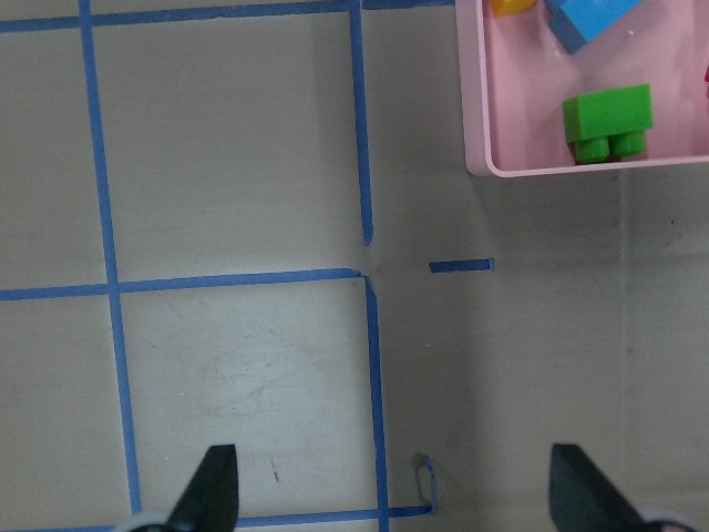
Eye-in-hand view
How far does the camera sit from the block located at (606, 122)?

43.9 cm

In end-effector terms, how much left/right and up/down until the tool tip points at the block located at (606, 122)?

19.8 cm right, 14.9 cm up

